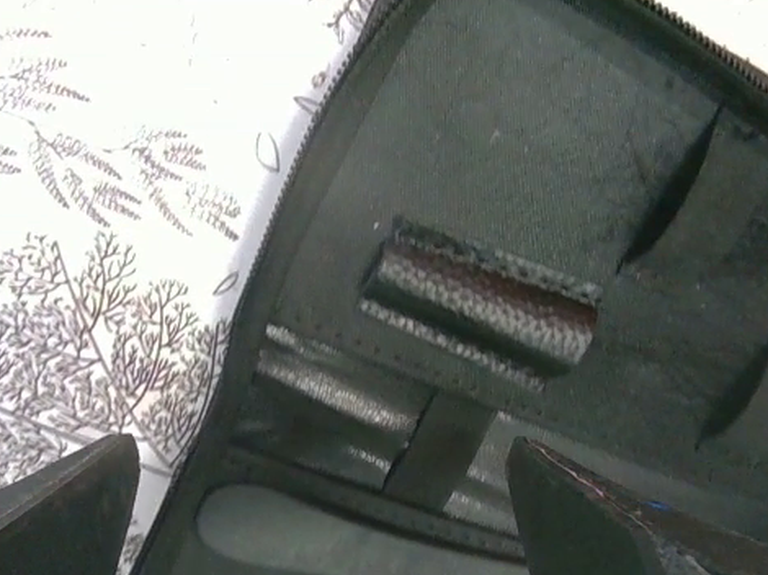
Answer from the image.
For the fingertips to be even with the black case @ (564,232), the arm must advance 0.040 m.
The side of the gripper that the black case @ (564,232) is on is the right.
